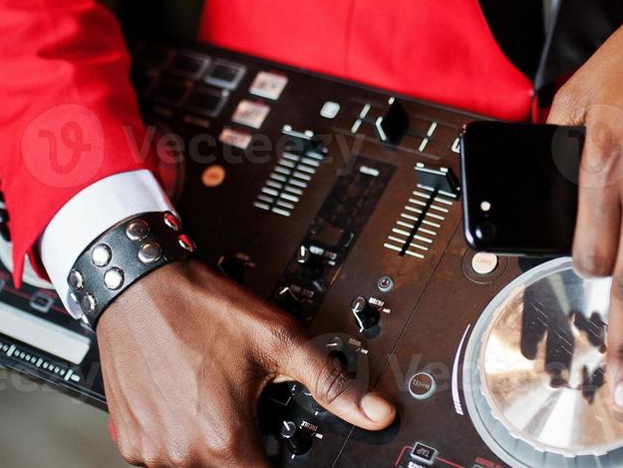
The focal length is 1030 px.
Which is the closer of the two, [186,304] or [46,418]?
[186,304]

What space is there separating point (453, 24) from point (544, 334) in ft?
0.98

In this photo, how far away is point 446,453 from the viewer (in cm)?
60

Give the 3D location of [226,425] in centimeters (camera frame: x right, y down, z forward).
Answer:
(-5, 11, 62)

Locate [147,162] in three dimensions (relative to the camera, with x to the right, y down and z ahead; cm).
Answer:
(-11, -5, 72)

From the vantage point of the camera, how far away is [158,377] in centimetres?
64

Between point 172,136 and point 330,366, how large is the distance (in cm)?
27

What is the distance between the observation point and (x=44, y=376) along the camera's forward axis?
2.43 ft

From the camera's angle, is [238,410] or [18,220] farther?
[18,220]

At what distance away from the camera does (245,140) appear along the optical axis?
78cm

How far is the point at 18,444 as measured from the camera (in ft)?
7.41

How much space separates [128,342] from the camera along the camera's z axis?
653 mm

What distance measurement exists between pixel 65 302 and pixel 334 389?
0.21 metres

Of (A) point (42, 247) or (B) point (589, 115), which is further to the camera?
(A) point (42, 247)

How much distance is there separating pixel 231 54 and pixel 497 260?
0.32m

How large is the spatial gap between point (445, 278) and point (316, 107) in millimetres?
192

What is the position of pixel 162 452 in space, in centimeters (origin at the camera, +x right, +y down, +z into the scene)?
(-9, 13, 65)

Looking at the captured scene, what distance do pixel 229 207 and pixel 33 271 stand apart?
148mm

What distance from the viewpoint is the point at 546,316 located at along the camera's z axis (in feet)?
1.97

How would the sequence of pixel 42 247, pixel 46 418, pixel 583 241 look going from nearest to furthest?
pixel 583 241
pixel 42 247
pixel 46 418

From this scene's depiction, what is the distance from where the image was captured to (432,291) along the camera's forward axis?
2.14 ft

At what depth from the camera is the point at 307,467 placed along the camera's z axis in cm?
63

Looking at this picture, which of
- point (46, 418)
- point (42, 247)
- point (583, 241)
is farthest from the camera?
point (46, 418)
